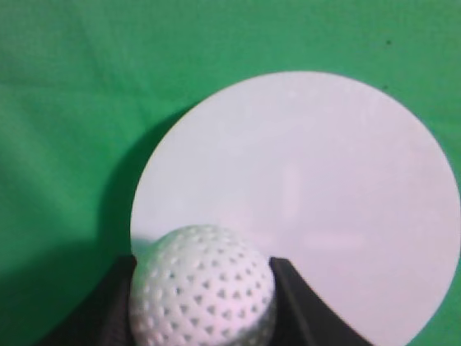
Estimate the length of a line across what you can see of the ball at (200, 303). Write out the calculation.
Real size ≈ 3.5 cm
Endpoints: (130, 303), (275, 303)
Size in pixels = 275 − 130 = 145 px
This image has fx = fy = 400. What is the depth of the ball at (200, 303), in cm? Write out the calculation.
Depth = focal length × real size / size in pixels = 400 × 3.5 / 145 = 9.7 cm
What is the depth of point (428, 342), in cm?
16.0
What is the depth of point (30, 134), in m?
0.188
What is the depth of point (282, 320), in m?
0.095
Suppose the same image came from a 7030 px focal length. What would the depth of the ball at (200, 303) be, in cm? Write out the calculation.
Depth = focal length × real size / size in pixels = 7030 × 3.5 / 145 = 169.7 cm
